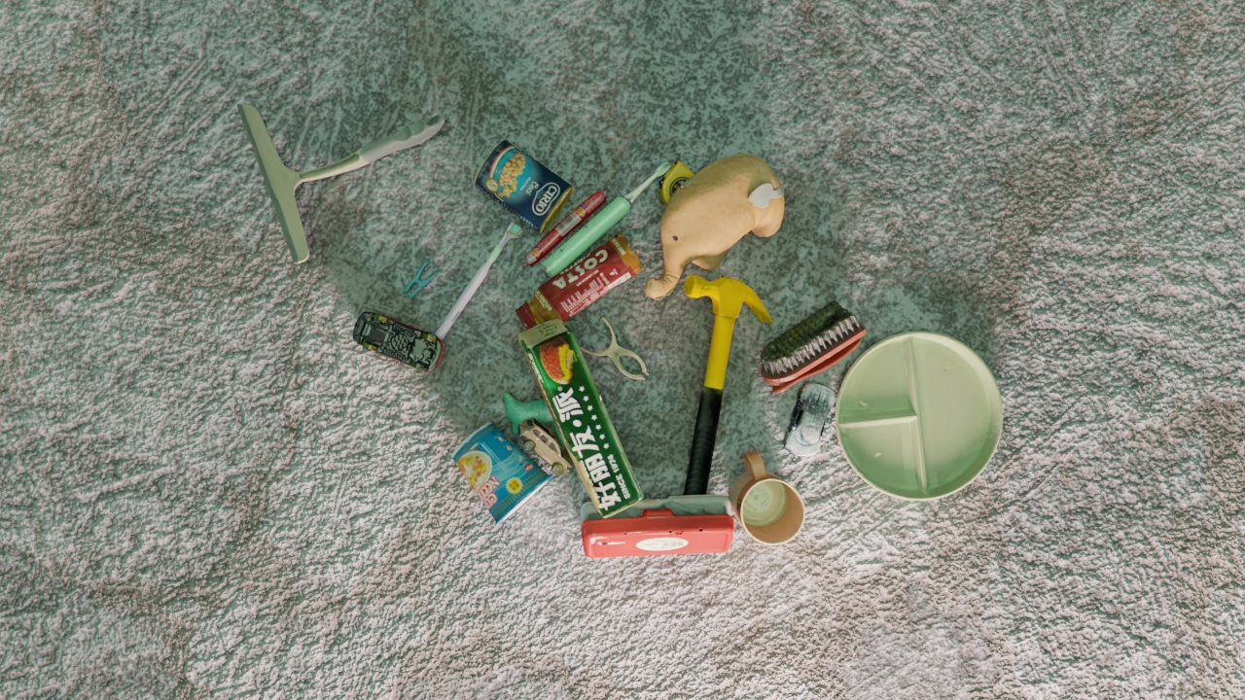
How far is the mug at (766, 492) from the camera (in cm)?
116.8
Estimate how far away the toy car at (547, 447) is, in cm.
117.1
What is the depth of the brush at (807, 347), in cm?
118.9
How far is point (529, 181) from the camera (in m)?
1.125
